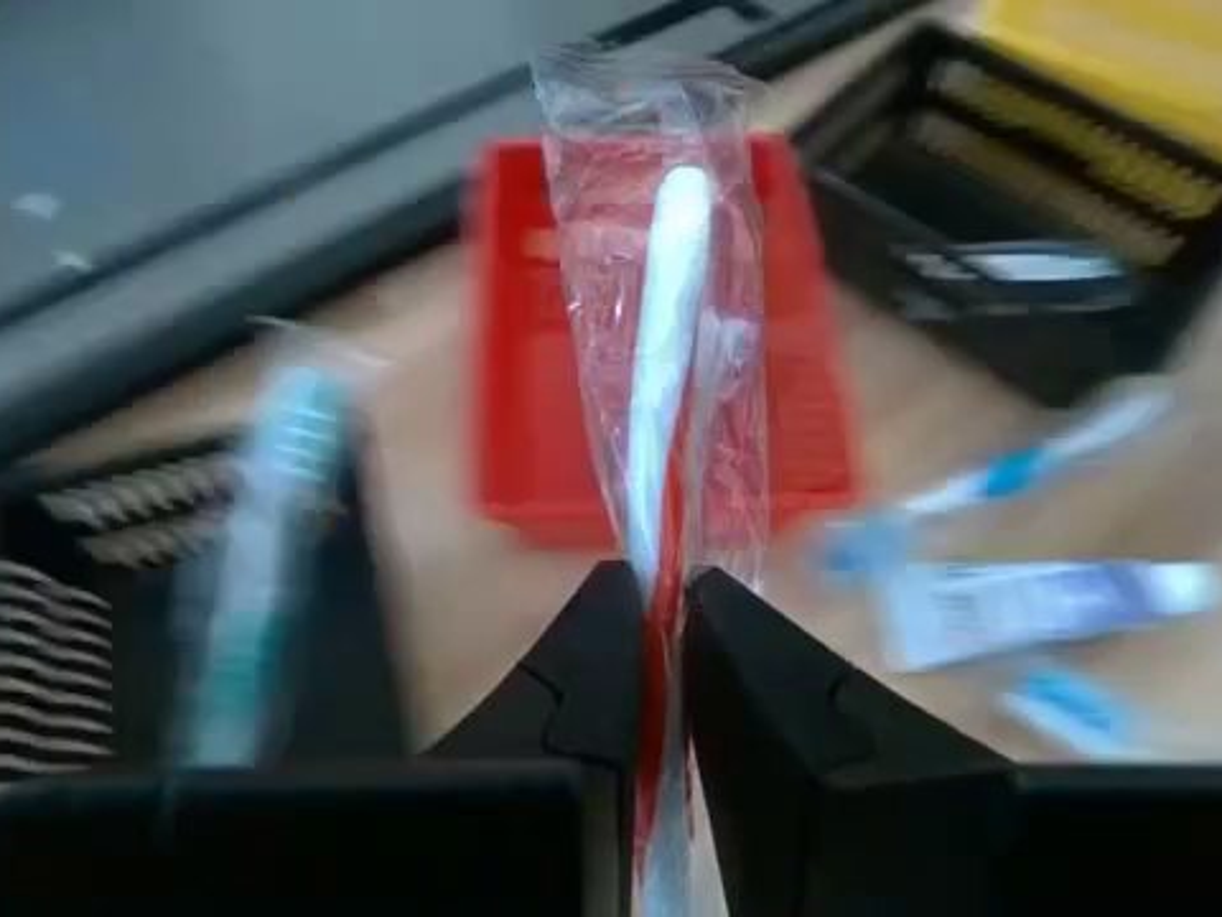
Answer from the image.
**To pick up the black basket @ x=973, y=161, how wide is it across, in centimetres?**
About 15.1 centimeters

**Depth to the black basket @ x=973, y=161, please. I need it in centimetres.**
About 36.1 centimeters

